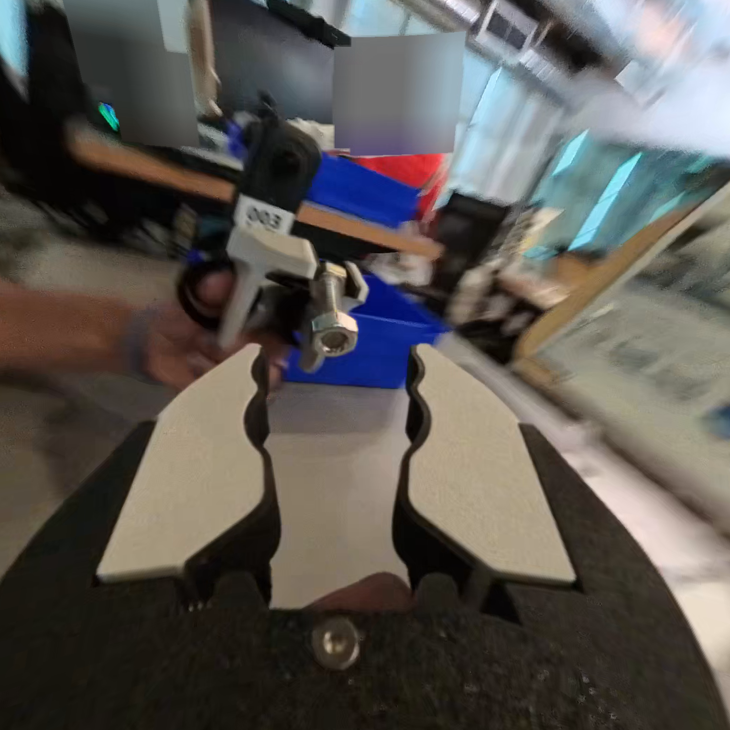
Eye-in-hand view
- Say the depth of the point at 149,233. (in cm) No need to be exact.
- Around 142 cm.
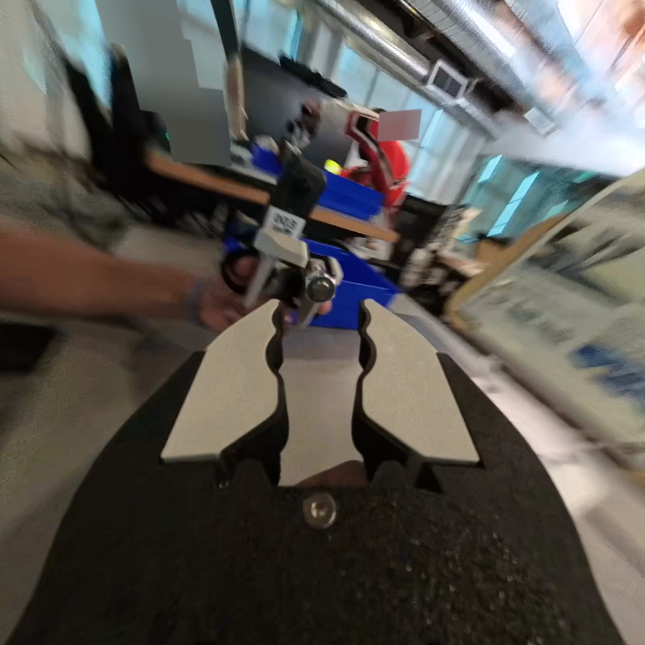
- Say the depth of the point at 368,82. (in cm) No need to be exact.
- Around 450 cm.
